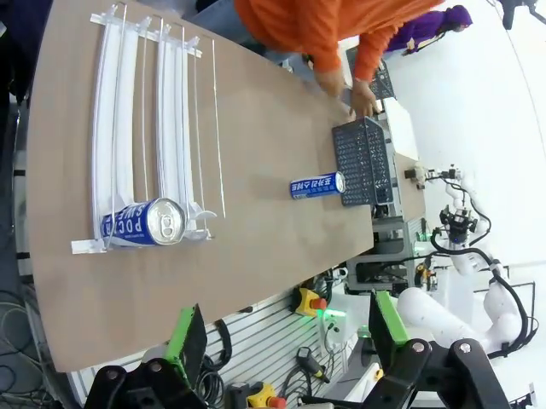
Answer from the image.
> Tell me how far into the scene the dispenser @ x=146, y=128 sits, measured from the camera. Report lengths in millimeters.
451 millimeters
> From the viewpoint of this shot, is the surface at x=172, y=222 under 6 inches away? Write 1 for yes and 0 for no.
0
